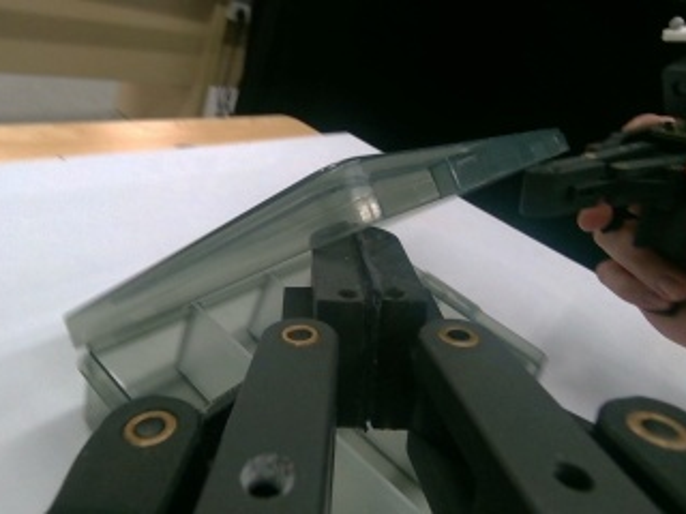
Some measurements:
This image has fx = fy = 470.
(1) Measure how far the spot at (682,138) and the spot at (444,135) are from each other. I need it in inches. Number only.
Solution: 33.9
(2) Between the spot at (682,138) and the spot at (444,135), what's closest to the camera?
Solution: spot at (682,138)
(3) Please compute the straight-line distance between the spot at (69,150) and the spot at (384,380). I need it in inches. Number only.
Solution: 15.9
